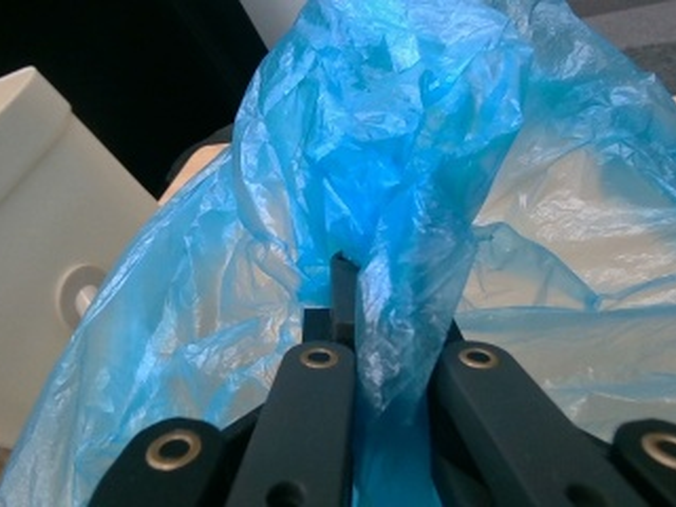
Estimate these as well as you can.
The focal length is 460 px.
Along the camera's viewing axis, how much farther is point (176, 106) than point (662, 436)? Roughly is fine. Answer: Approx. 1297 millimeters.
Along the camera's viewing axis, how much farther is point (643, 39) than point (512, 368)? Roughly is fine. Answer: Approx. 1171 millimeters.
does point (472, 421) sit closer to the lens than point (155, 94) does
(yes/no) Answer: Yes.
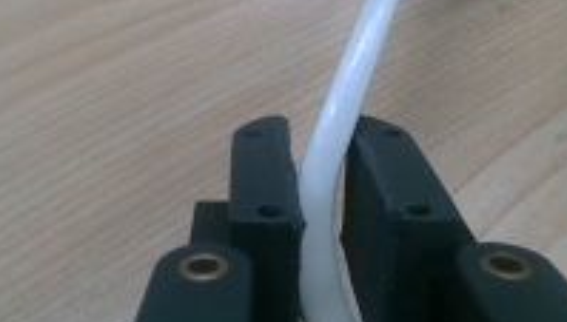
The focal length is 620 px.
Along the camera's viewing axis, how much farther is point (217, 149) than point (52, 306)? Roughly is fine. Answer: Approx. 21 millimeters.
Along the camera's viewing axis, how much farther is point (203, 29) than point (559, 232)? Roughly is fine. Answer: Approx. 33 millimeters.
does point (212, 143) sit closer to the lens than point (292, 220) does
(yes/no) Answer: No.
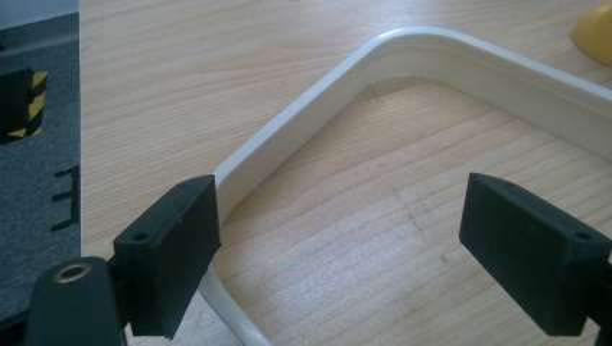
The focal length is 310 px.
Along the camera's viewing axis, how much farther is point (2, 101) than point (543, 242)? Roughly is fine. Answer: Approx. 989 millimeters.
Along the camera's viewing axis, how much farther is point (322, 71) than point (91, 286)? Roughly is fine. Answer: Approx. 146 millimeters.
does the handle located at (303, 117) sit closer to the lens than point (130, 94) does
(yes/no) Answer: Yes.
